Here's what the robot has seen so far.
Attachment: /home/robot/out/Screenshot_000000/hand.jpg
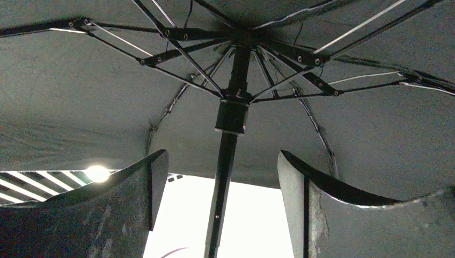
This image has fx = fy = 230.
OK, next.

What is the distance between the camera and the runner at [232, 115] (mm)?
158 mm

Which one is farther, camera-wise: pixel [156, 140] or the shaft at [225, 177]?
Pixel [156, 140]

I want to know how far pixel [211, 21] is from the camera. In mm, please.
148 mm

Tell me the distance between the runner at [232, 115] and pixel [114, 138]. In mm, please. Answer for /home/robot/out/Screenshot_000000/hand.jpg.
275 mm

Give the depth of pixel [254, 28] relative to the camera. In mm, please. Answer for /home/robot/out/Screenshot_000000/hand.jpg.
149 mm

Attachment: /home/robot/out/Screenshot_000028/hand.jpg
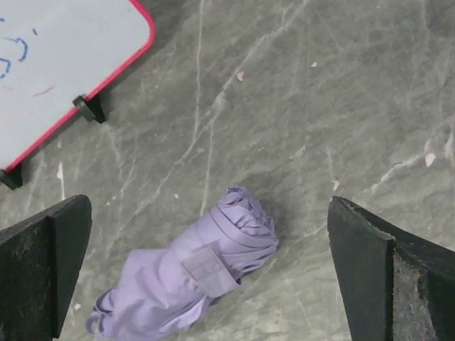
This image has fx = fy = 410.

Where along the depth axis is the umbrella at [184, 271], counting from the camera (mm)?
348 mm

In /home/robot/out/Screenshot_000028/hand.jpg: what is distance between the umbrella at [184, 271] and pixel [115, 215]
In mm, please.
152 mm

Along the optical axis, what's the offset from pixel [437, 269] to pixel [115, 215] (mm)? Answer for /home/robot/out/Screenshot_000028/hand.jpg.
386 mm

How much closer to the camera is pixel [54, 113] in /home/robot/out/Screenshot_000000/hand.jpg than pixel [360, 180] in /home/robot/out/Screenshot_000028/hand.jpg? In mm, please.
69 mm

